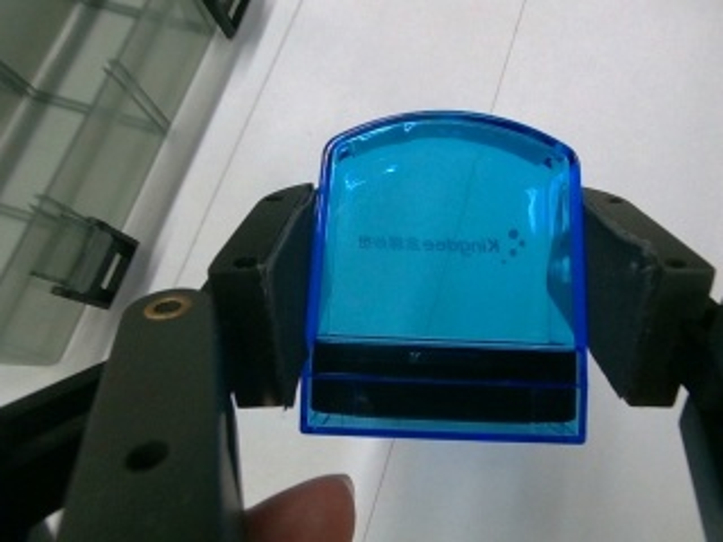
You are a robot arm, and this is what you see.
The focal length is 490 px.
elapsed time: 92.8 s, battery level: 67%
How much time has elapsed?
The elapsed time is 92.8 seconds.
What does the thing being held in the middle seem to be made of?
It seems to be made of see-through plastic.
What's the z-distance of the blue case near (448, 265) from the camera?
Estimated at 9 cm.
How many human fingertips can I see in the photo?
There is one fingertip visible.
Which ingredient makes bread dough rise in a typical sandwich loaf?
Yeast
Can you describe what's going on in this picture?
A translucent blue object with a rounded top is held between two dark gripper jaws above a pale, panelled surface. A clear container with dividers is partly visible at the upper left, and a fingertip pokes in at the bottom.
